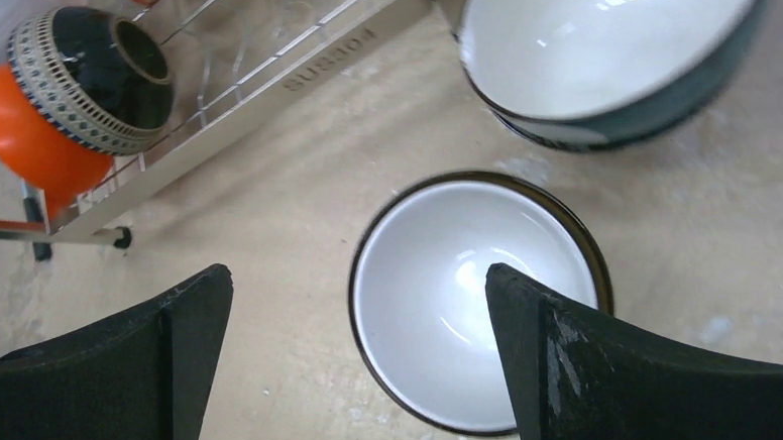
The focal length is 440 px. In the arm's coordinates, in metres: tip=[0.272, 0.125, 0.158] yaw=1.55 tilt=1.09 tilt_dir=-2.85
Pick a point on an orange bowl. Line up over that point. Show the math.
Orange bowl: pixel (60, 167)
Going straight down, the gripper lands at: (462, 273)
Gap right in the picture ≈ -0.292 m
Gap up in the picture ≈ 0.082 m
Picture right, in the arm's axes = (cos(yaw), sin(yaw)) = (cos(1.55), sin(1.55)) = (0.021, 1.000)
Picture up, in the arm's axes = (-sin(yaw), cos(yaw)) = (-1.000, 0.021)
Move = gap right * picture right + gap up * picture up = -0.292 * (0.021, 1.000) + 0.082 * (-1.000, 0.021) = (-0.088, -0.290) m
Target = tip + move = (0.272, 0.125) + (-0.088, -0.290) = (0.184, -0.165) m
Distance to move = sqrt((-0.088)^2 + (-0.290)^2) = 0.303 m
Already lined up (within 0.02 m)? 0.303 >= 0.02, so no
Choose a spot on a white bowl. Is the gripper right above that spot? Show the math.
White bowl: pixel (472, 220)
Going straight down, the gripper lands at: (462, 273)
Gap right in the picture ≈ 0.014 m
Gap up in the picture ≈ 0.026 m
Picture right, in the arm's axes = (cos(yaw), sin(yaw)) = (cos(1.55), sin(1.55)) = (0.021, 1.000)
Picture up, in the arm's axes = (-sin(yaw), cos(yaw)) = (-1.000, 0.021)
Move = gap right * picture right + gap up * picture up = 0.014 * (0.021, 1.000) + 0.026 * (-1.000, 0.021) = (-0.026, 0.015) m
Target = tip + move = (0.272, 0.125) + (-0.026, 0.015) = (0.246, 0.140) m
Distance to move = sqrt((-0.026)^2 + 0.015^2) = 0.030 m
Lined up (within 0.02 m)? 0.030 >= 0.02, so no
